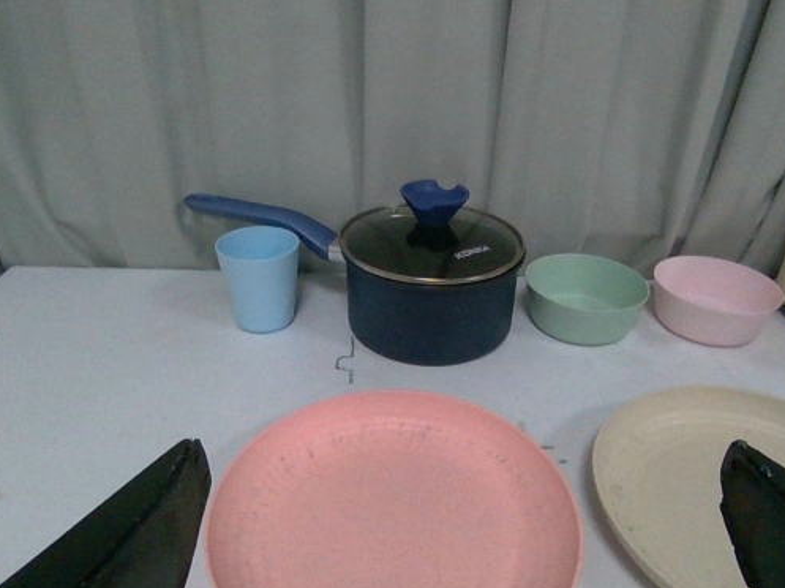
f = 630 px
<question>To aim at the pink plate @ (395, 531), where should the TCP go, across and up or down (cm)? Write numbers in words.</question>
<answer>left: one centimetre, then down: twenty-six centimetres</answer>
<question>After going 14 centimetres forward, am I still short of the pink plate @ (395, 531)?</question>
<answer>yep</answer>
